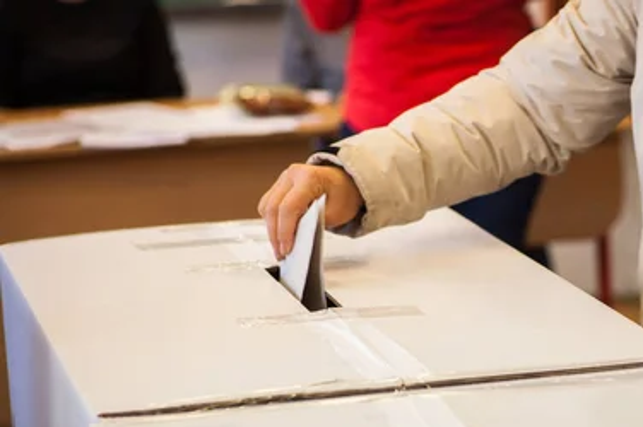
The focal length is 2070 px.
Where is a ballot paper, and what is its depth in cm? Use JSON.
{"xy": [308, 260], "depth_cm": 219.7}
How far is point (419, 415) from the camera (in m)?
1.85
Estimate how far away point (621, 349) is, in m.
2.00
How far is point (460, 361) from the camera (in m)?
1.98
